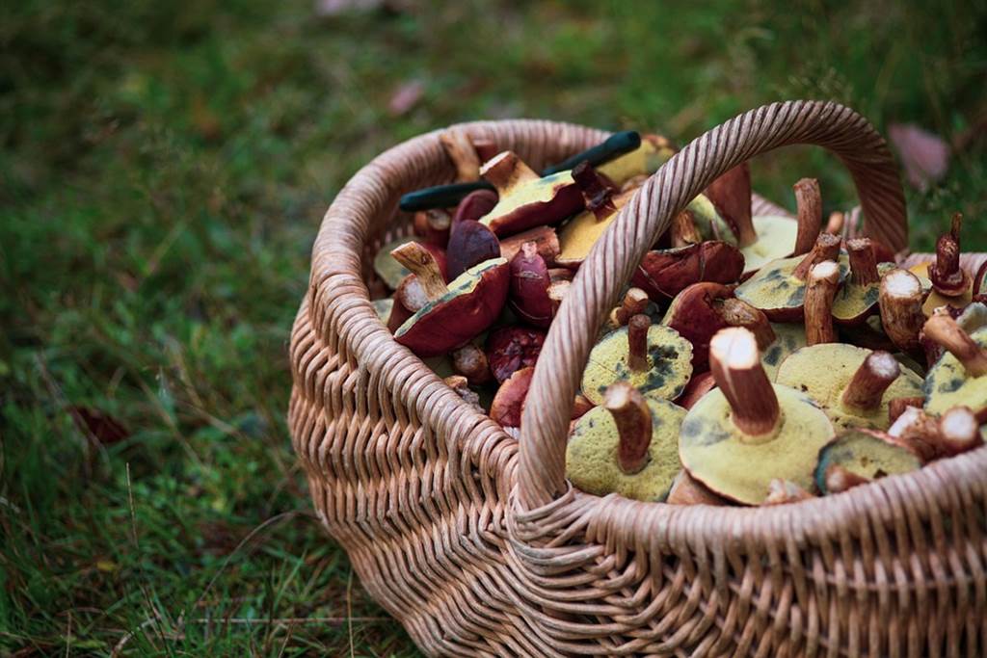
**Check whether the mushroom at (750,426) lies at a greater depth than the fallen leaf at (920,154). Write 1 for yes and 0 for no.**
0

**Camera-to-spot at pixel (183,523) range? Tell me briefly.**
1024mm from the camera.

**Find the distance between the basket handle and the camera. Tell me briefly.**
I'd say 749mm.

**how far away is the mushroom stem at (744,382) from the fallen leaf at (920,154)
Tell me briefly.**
Somewhere around 593mm.

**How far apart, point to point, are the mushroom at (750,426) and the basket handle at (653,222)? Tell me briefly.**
Around 112mm.

